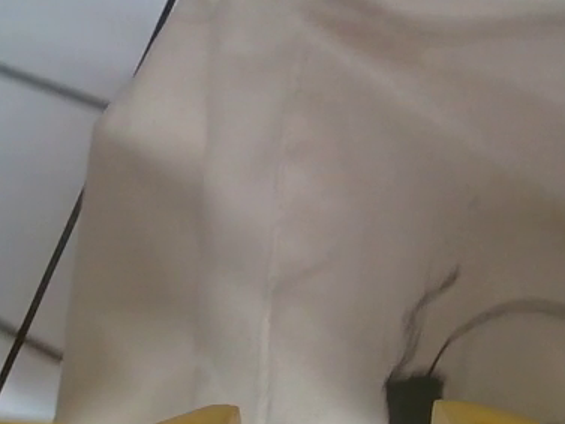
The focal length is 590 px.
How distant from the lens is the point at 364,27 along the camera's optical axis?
20.3 cm

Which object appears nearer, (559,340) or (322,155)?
(559,340)

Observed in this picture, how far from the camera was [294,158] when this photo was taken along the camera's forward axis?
0.662 ft

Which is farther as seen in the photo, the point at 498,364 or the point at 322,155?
the point at 322,155

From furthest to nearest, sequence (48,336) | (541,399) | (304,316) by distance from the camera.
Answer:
(48,336) → (304,316) → (541,399)

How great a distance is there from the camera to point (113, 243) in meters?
0.237

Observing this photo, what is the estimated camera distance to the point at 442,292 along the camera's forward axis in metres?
0.183

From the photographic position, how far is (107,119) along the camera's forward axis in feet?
0.829

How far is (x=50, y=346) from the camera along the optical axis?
0.240 metres

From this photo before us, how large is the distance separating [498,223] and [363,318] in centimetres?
5.2

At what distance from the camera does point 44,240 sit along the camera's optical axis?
251 mm

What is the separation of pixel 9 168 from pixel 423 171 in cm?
18.0

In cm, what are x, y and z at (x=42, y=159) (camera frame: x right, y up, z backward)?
(-10.2, 2.2, -25.9)

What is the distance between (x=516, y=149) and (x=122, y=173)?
5.95 inches

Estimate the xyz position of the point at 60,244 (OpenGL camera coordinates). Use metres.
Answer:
(-0.090, -0.014, -0.248)

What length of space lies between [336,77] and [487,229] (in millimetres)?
72

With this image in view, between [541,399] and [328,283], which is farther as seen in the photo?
[328,283]

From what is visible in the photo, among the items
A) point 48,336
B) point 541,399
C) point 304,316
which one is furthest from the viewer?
point 48,336

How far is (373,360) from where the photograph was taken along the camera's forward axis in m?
0.185

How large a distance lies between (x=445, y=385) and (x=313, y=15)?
131 millimetres

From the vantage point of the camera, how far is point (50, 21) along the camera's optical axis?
274 mm

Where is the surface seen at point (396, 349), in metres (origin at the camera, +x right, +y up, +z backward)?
(0.036, -0.043, -0.184)
